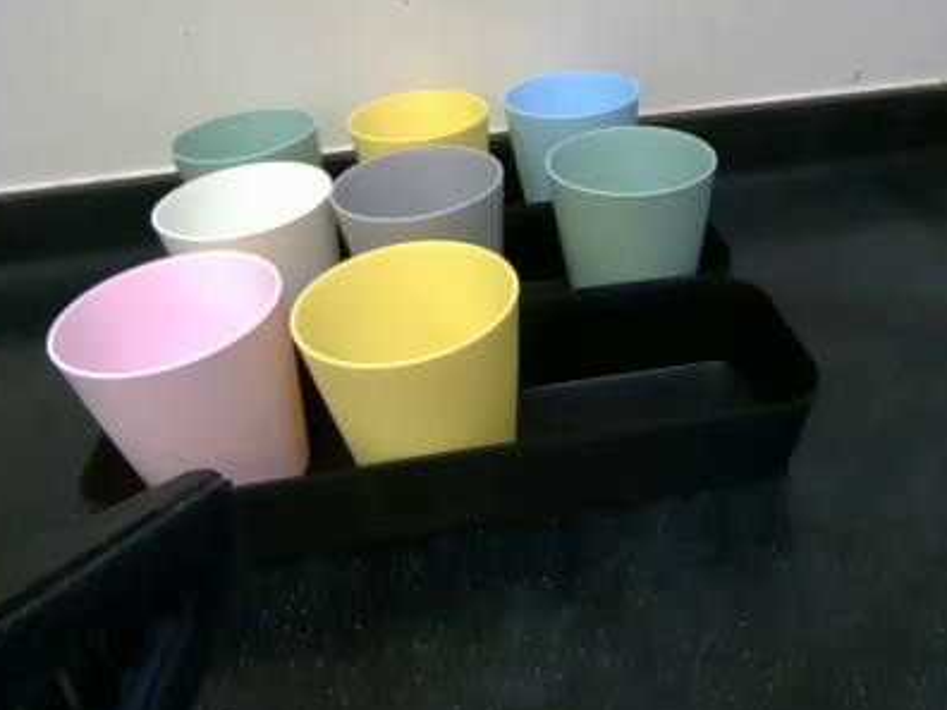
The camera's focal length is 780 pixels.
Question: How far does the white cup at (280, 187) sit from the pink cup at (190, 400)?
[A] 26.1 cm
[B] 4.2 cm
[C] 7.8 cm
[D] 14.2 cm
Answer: [D]

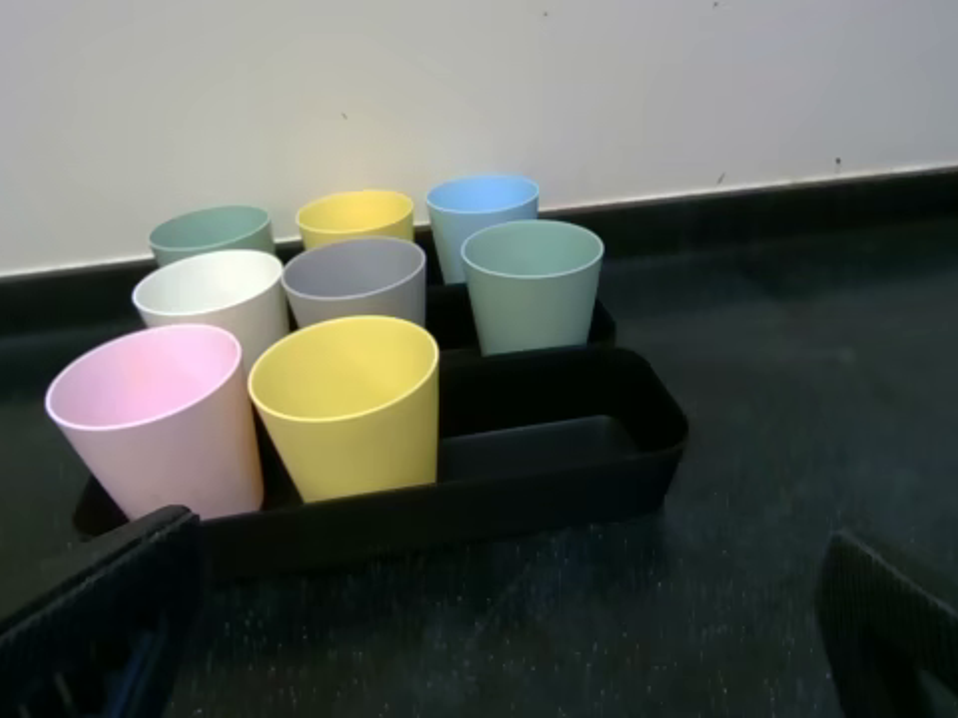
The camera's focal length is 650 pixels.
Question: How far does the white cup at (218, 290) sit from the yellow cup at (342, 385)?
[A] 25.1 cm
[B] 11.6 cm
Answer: [B]

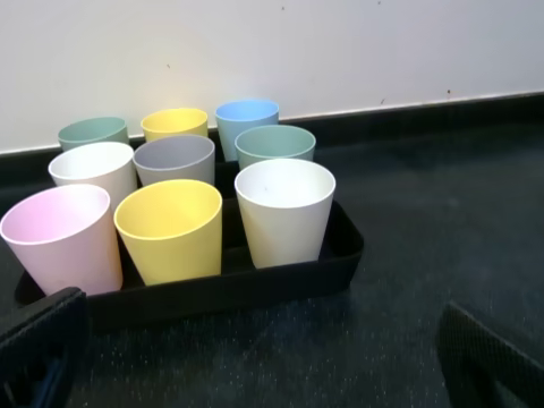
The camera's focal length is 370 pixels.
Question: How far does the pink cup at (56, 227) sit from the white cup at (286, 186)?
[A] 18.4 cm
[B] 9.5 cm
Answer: [A]

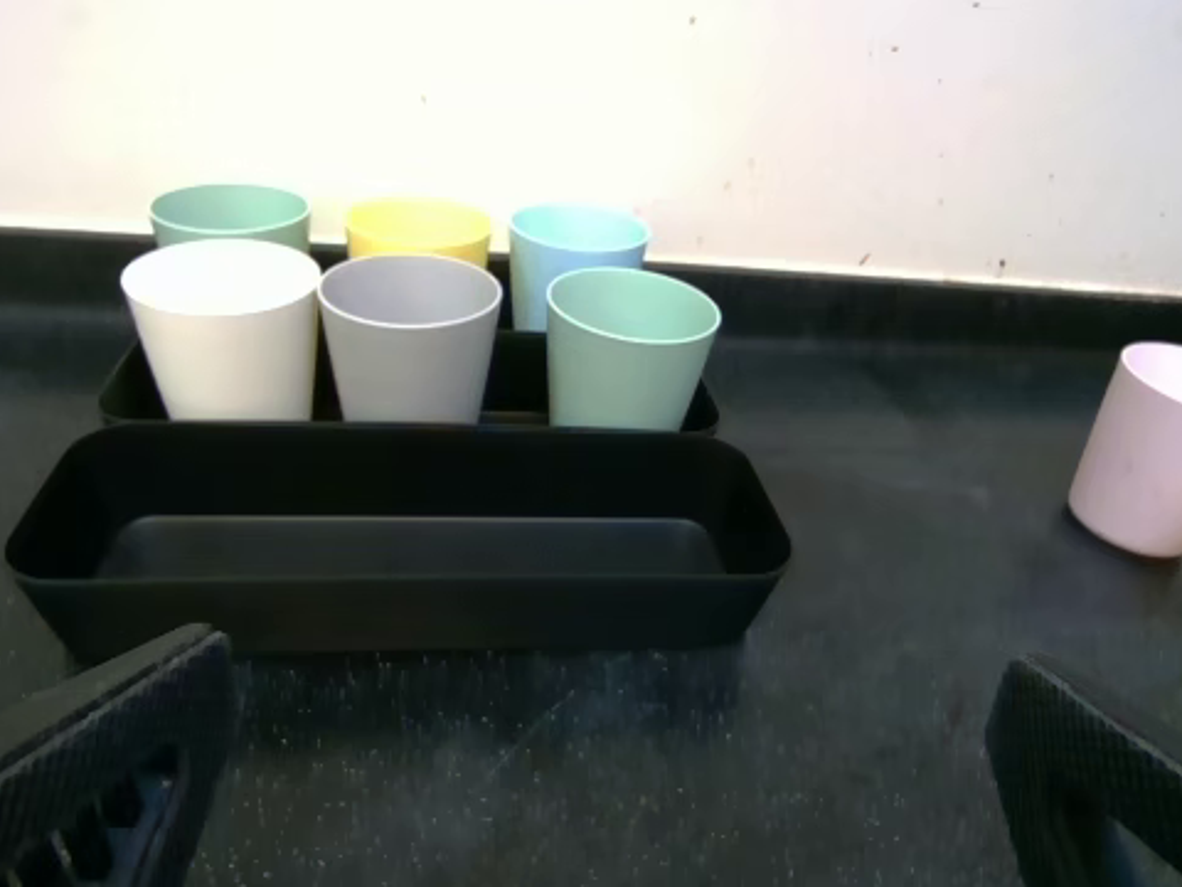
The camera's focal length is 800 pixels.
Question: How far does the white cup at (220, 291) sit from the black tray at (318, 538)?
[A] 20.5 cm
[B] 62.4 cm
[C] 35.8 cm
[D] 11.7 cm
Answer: [D]

